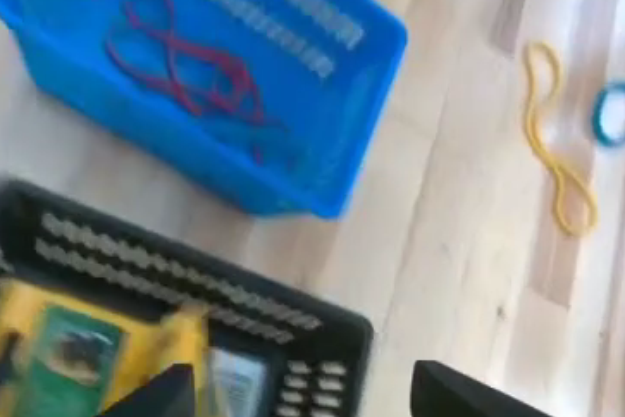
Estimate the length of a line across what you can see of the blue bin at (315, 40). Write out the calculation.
Real span ≈ 14.7 cm
Opposite edges: (54, 96), (386, 96)
Span in the image = 386 - 54 = 332 px
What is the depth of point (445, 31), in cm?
36.0
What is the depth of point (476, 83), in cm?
36.5
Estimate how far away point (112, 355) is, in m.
0.23
